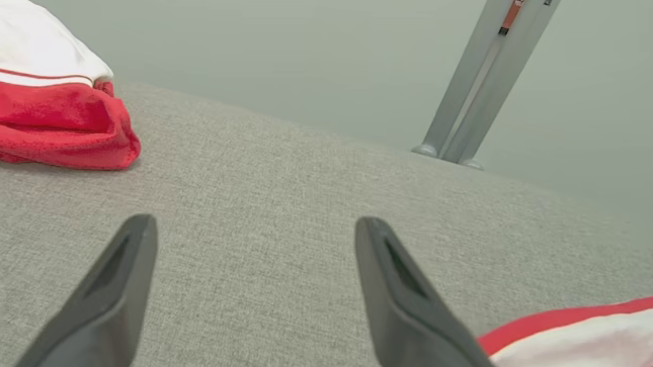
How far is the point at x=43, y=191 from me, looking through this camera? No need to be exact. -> About 27 cm
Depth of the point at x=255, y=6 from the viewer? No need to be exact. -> About 68 cm
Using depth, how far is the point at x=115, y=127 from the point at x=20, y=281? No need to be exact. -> About 11 cm
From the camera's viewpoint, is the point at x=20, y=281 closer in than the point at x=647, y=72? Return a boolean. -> True
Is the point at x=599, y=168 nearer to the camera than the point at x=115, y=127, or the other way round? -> The point at x=115, y=127
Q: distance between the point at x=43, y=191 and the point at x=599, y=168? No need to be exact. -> About 75 cm
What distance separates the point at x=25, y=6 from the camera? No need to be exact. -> About 35 cm
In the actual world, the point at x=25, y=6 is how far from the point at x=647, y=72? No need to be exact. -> About 73 cm
